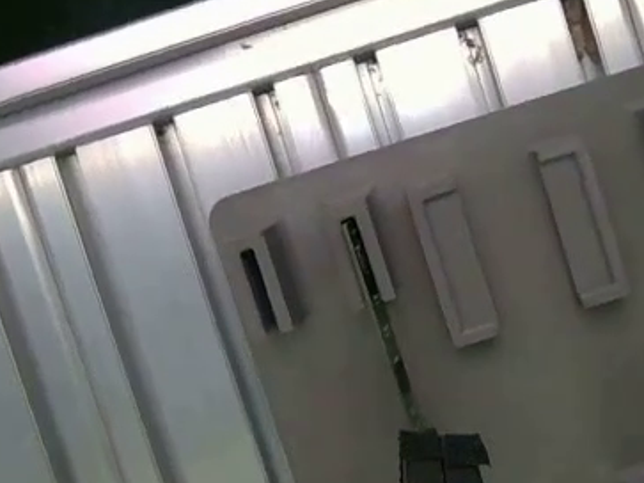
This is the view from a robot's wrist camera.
Q1. distance camera the grey fixture plate near (540, 377)
Answer in a sentence.
A1. It's roughly 10.1 inches from the lens.

Q2. Please tell me the depth of the surface at (471, 279) as seen from the camera. Tell me briefly.
A2. About 9.7 inches from the camera.

Q3. Check whether the distance from the camera to the surface at (504, 151) exceeds 20 inches. Answer yes or no.
A3. No

Q4. Give me the range from the camera to the surface at (73, 308). Tell me briefly.
A4. Roughly 11.1 inches.

